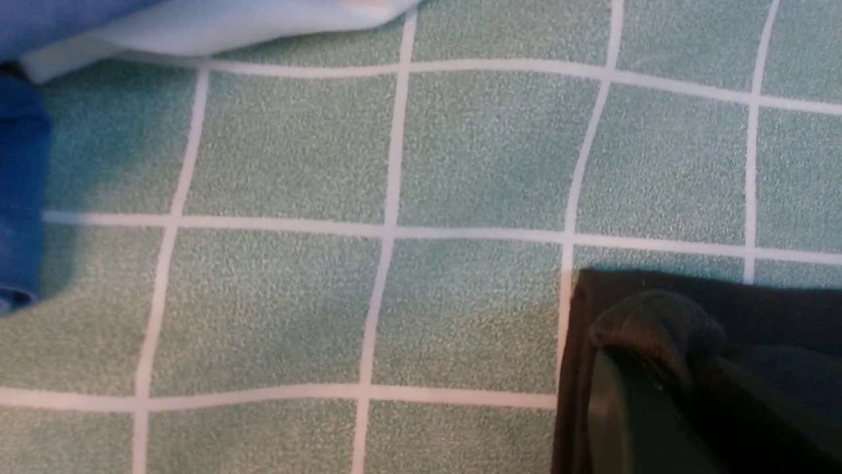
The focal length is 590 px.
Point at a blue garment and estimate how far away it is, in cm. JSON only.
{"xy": [24, 119], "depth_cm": 12.5}
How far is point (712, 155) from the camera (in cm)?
15.0
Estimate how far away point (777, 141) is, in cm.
15.2
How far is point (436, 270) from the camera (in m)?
0.138
